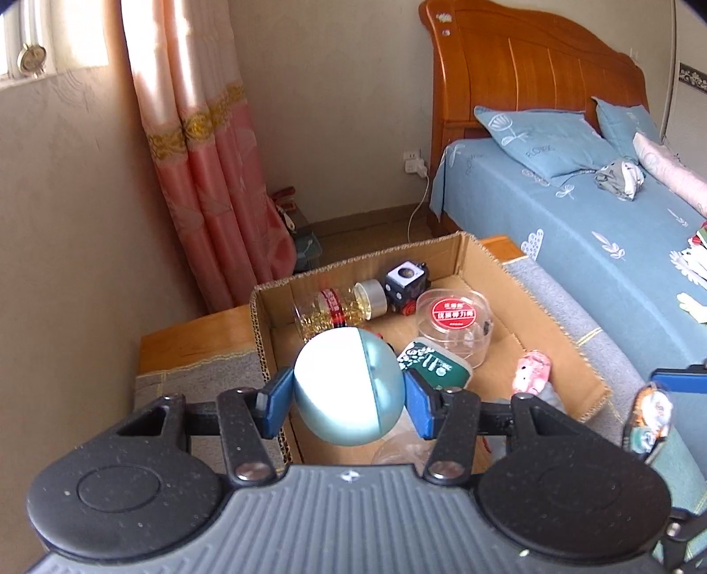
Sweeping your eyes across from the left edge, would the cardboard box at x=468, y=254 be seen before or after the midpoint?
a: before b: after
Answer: b: after
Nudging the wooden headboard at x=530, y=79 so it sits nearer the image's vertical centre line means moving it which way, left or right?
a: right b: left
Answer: b: left
